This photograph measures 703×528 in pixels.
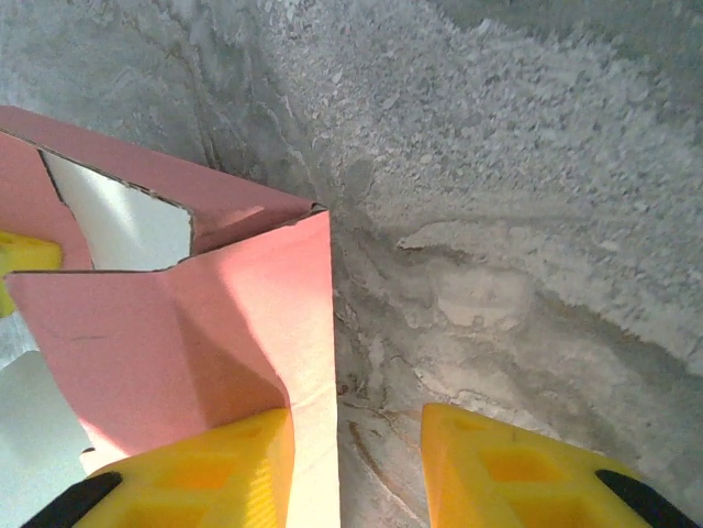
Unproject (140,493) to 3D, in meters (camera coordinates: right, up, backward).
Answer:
(-0.030, -0.032, -0.060)

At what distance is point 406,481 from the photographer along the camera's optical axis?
0.406 ft

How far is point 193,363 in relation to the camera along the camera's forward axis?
2.98 inches

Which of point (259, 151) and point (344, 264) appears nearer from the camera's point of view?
point (344, 264)

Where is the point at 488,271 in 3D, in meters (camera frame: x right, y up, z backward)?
(0.033, -0.002, -0.104)

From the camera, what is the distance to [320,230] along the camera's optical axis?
0.292 ft

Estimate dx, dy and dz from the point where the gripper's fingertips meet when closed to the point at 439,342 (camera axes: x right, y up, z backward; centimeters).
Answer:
(2.2, 1.5, -2.1)

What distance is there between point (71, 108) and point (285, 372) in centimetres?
29.0

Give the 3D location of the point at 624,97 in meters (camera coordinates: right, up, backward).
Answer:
(0.053, 0.033, -0.083)

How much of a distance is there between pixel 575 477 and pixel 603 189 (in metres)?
0.056

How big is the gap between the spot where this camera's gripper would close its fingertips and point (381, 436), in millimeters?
40

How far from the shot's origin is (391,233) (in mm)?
122

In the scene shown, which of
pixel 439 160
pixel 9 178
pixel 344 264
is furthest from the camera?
pixel 9 178

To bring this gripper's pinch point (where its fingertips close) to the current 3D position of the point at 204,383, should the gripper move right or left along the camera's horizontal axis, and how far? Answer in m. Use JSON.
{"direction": "left", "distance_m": 0.028}

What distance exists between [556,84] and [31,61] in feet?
1.339

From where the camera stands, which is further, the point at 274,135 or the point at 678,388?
the point at 274,135

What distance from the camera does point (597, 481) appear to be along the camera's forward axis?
6.1cm

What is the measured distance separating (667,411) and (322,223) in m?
0.077

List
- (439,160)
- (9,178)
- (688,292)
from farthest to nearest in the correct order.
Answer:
(9,178) → (439,160) → (688,292)

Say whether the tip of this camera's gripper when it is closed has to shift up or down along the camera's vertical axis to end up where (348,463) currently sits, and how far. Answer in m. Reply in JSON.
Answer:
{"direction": "down", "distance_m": 0.029}

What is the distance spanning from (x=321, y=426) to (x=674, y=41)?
10.9 centimetres

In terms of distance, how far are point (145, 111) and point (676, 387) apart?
0.779 feet

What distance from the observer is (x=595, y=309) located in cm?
8.9

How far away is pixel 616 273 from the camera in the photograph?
8.6cm

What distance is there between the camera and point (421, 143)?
0.374 feet

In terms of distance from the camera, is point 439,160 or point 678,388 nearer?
point 678,388

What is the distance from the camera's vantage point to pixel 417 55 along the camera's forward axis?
0.113m
